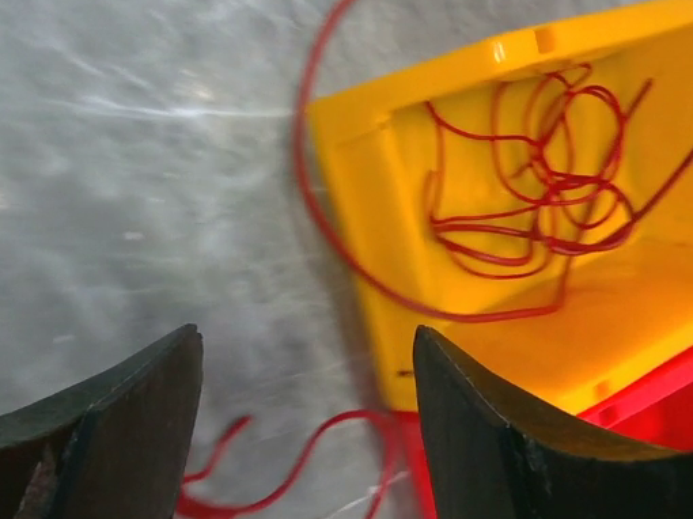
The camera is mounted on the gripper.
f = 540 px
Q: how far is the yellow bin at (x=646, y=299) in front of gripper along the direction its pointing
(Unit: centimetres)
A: 5.1 centimetres
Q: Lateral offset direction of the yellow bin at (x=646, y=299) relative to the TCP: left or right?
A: right
